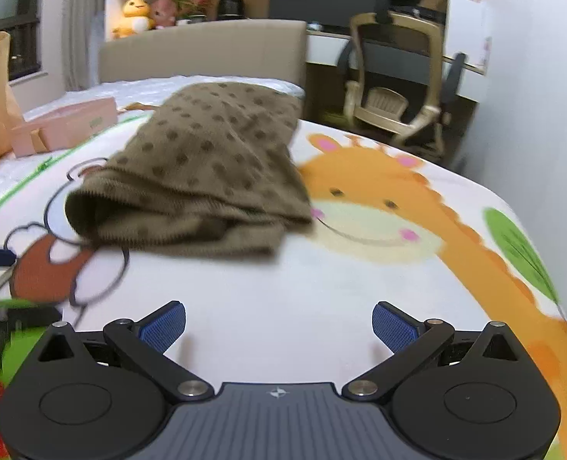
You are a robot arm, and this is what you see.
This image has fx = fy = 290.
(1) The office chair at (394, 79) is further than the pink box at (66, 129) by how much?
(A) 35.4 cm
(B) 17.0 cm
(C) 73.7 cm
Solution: (C)
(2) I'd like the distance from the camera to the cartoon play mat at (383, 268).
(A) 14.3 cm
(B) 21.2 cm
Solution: (B)
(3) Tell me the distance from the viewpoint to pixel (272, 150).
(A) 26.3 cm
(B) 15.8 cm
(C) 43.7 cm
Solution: (A)
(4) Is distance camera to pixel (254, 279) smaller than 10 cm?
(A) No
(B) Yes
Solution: (A)
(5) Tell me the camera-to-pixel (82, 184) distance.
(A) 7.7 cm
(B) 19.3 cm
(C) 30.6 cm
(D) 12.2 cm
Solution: (B)
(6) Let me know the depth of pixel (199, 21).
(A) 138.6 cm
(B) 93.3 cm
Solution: (A)
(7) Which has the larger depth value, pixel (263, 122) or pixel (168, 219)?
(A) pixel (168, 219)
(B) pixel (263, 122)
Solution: (B)
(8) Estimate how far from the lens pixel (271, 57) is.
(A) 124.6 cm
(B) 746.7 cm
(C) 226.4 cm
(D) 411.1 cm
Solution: (A)
